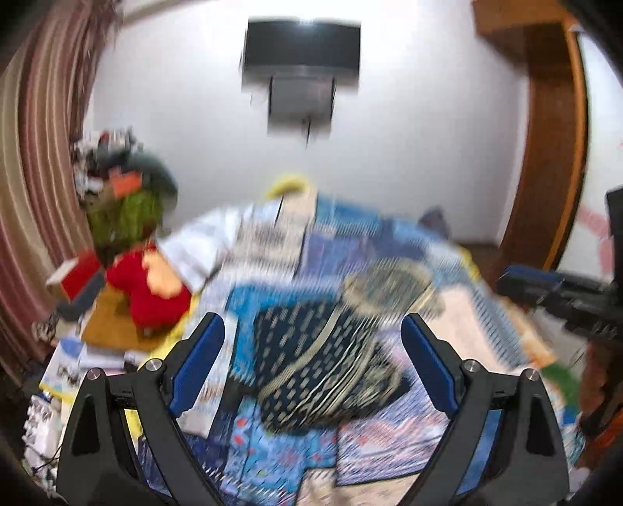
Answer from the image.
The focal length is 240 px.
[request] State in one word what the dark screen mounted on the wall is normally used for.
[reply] Viewing
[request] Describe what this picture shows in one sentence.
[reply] A gripper with blue-padded fingers faces a bed with a patchwork cover and a crumpled dark patterned cloth on it, in a room with a wall-mounted screen, a striped curtain and piles of belongings.
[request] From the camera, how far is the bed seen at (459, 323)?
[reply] 44.6 cm
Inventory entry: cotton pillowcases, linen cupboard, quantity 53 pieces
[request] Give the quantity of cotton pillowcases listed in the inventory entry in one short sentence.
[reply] The entry lists 53 pieces.
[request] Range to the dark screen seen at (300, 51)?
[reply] 111.4 cm
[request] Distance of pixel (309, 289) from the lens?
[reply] 57.4 cm
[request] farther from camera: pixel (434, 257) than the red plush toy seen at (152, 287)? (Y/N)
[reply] Y
